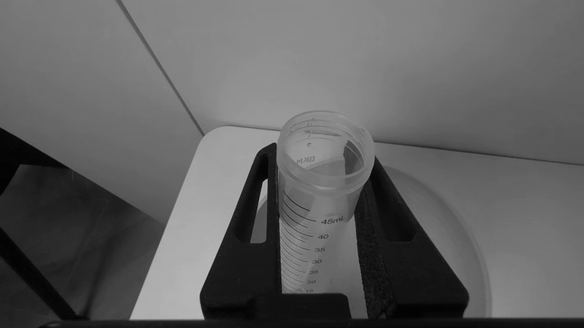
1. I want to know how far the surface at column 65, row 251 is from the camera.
109.3cm.
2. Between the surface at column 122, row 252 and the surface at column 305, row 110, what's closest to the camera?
The surface at column 305, row 110.
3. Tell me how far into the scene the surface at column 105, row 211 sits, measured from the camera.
115.1cm.
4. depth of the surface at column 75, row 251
108.7cm.
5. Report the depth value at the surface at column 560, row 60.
18.6cm.
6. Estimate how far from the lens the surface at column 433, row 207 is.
20.0cm.
